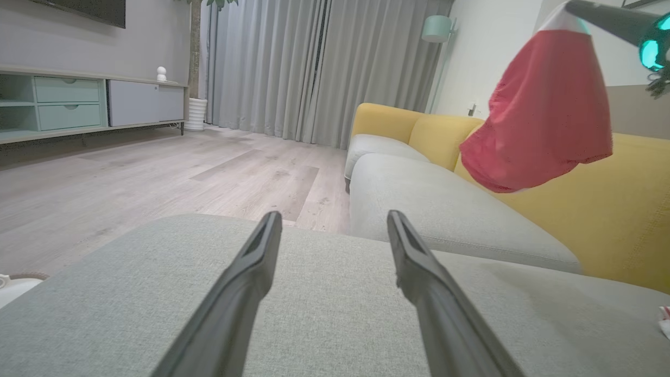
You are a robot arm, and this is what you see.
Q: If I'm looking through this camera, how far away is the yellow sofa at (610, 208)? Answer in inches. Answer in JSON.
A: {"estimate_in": 26.6}
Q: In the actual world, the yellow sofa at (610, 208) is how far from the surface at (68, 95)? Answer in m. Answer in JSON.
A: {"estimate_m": 2.485}
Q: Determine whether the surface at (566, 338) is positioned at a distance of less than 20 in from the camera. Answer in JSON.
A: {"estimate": true}
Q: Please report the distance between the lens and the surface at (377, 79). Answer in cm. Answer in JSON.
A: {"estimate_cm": 353.5}
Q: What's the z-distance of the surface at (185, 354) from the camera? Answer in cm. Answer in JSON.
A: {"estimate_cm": 5.4}
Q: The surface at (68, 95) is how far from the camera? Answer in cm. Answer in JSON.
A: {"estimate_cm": 146.9}
